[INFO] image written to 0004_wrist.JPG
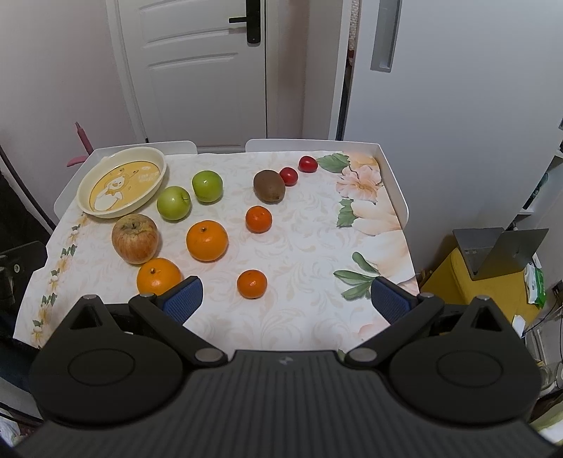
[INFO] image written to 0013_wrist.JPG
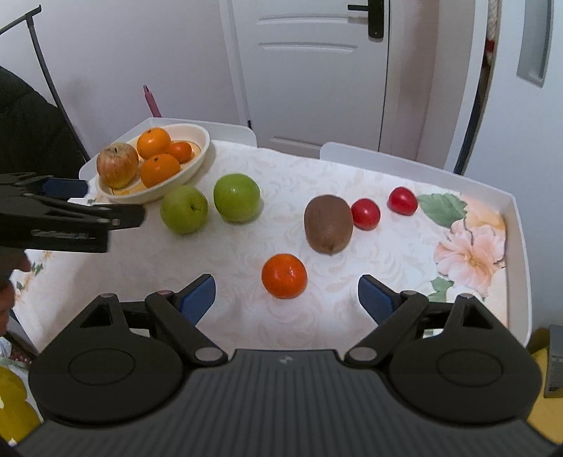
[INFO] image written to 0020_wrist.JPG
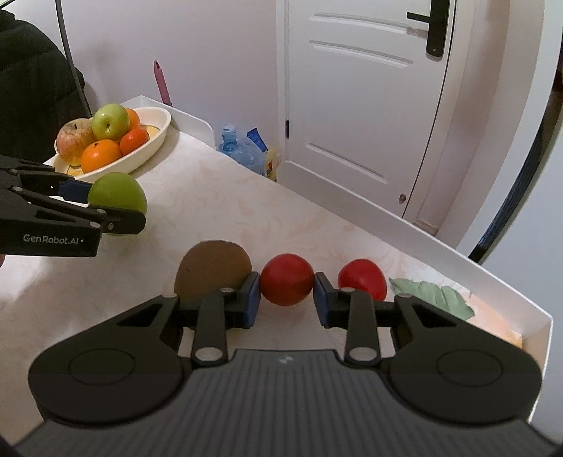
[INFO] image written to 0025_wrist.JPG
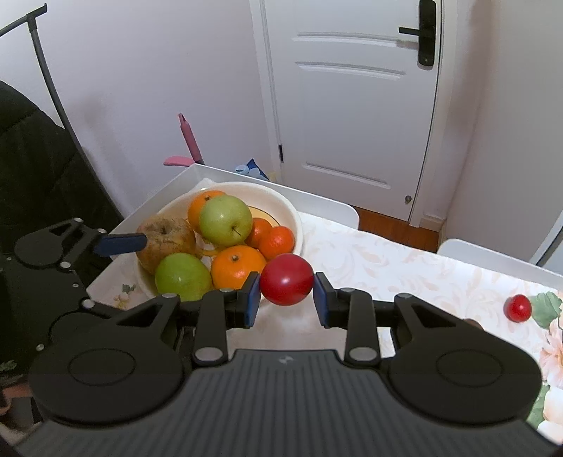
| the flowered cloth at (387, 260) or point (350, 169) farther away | point (350, 169) |
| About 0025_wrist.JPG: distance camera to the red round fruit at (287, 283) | 13.0 cm |
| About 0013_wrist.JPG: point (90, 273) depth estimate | 25.6 cm |
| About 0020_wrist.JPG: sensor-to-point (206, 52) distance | 90.1 cm |
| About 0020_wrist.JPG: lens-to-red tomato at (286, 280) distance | 12.9 cm |
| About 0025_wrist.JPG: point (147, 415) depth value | 3.4 cm |
